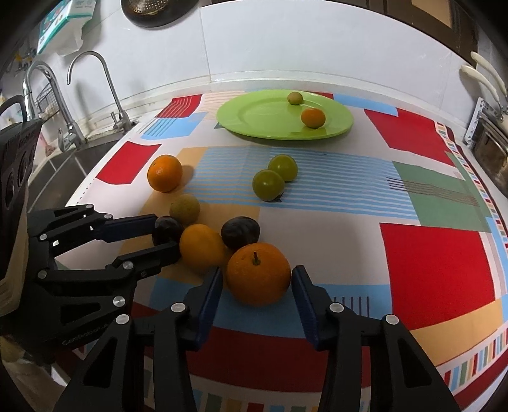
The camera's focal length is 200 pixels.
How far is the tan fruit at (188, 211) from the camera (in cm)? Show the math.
Actual size ~ 2.6 cm
Opposite edges: (174, 200), (198, 219)
Size in the image = sqrt((198 - 174)**2 + (219 - 200)**2) = 31 px
Depth = focal length * actual size / size in the image = 200 * 2.6 / 31 = 16.8 cm
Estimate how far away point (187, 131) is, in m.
0.289
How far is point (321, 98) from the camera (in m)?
0.308
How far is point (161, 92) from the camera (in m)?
0.384
